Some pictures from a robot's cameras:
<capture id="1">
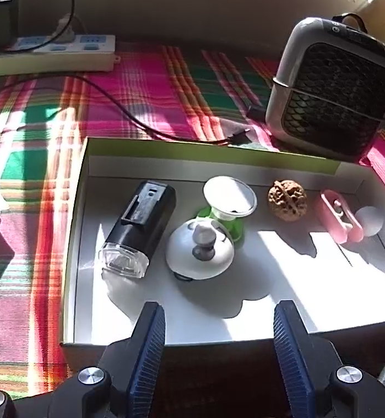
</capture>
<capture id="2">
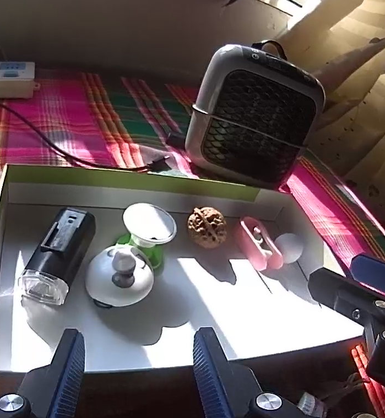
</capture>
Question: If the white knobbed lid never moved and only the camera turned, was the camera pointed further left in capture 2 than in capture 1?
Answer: no

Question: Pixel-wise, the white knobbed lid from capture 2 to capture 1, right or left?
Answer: right

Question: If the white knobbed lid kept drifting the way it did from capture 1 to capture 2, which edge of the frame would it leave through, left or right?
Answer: left

